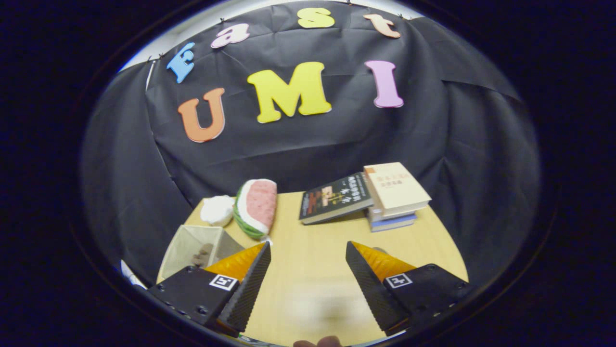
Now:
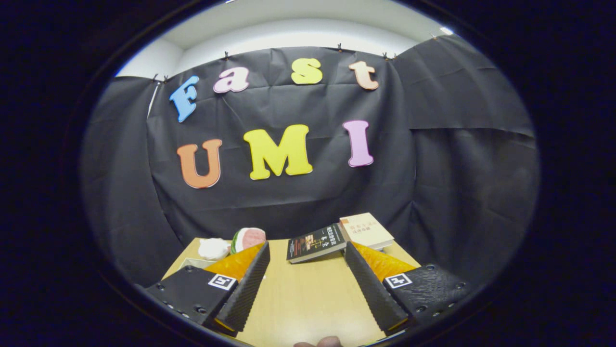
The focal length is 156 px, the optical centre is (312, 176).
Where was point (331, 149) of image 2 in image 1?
[352, 87]
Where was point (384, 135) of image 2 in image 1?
[414, 80]
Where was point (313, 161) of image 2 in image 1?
[332, 99]
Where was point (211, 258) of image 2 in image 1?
[213, 221]
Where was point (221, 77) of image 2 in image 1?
[218, 36]
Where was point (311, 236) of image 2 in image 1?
[329, 188]
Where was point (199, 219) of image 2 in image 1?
[207, 176]
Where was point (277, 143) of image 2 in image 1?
[287, 82]
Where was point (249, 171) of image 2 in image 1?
[256, 114]
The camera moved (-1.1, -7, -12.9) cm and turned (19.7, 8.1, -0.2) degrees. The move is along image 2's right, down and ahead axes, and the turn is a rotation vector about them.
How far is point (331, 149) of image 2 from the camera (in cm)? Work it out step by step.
Same point in image 1: (352, 87)
Lens distortion: too large to triangulate
Estimated depth ≈ 85.8 cm
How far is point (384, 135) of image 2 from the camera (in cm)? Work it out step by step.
Same point in image 1: (414, 80)
Lens distortion: too large to triangulate
Estimated depth ≈ 88.7 cm
